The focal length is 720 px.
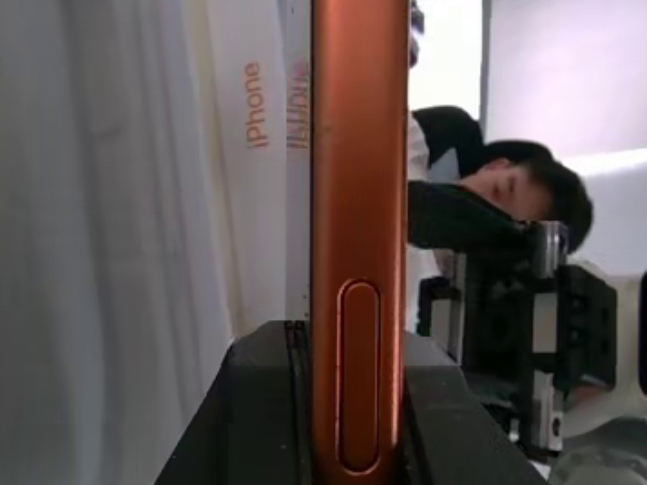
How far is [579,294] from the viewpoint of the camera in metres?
0.232

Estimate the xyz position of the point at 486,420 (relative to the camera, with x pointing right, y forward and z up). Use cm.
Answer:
(1.6, 7.3, -1.8)

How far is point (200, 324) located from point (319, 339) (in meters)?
0.120

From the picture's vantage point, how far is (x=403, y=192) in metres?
0.067

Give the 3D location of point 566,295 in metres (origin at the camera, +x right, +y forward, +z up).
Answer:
(0.076, 0.230, -0.017)

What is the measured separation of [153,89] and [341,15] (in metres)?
0.122

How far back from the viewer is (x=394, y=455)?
2.59 inches

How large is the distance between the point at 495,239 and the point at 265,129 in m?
0.086

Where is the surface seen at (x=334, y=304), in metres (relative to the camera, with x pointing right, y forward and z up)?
(0.001, 0.065, -0.006)

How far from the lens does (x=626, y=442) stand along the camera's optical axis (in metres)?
0.301

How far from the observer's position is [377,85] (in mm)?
68

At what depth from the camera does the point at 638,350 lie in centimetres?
23.2

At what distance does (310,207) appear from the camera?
68mm

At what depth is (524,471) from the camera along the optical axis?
66 millimetres

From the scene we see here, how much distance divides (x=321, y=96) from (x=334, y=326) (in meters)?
0.022

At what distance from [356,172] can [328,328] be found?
0.015 metres

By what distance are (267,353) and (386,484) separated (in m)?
0.023

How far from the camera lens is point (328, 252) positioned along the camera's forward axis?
0.216 feet
